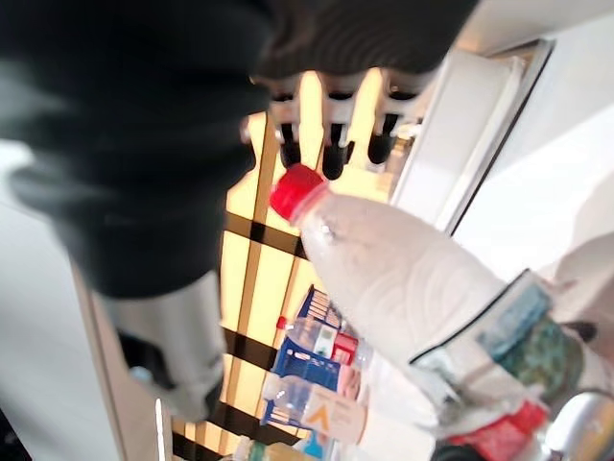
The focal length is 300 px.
depth from camera for the surface at 475,191
Use centimeters.
Answer: 36.3 cm
How far does the camera sit from the surface at 505,333, in centimeters?
Answer: 11.5 cm
What is the depth value of the surface at 446,424, in centimeters?
Answer: 12.2 cm
